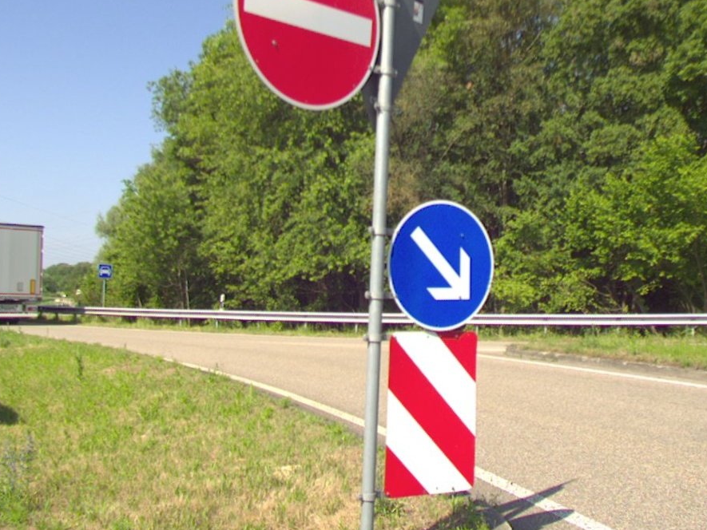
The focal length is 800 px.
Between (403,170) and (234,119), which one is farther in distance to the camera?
(234,119)

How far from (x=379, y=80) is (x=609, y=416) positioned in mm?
5996

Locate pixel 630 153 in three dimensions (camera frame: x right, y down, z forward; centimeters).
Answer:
(1140, -446, 3294)

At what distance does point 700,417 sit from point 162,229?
3364 cm

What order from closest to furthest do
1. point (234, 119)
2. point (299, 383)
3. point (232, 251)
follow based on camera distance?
point (299, 383)
point (234, 119)
point (232, 251)

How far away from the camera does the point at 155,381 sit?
1052 centimetres

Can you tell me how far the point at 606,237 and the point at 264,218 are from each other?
45.0ft

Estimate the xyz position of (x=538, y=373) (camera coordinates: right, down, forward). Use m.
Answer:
(3.04, 1.74, 13.14)

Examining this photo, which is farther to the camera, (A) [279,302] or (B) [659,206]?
(A) [279,302]

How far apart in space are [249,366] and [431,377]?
3.54 metres

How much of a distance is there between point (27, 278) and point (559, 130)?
867 inches

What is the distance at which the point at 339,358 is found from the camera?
15.9m

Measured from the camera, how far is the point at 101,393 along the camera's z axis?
9.61 metres

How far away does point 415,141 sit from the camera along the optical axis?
35349 millimetres

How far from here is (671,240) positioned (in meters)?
27.0

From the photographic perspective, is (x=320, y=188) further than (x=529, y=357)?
Yes

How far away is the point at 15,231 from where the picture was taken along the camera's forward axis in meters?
31.2

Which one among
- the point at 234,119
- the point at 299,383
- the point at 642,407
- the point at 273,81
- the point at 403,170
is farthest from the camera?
the point at 234,119

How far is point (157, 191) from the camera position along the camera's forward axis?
3906 cm

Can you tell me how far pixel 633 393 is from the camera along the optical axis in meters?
10.4

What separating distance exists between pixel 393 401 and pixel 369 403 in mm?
304

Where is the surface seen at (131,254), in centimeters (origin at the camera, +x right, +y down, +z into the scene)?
(-1134, -52, 4063)

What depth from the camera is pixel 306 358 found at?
1602 cm
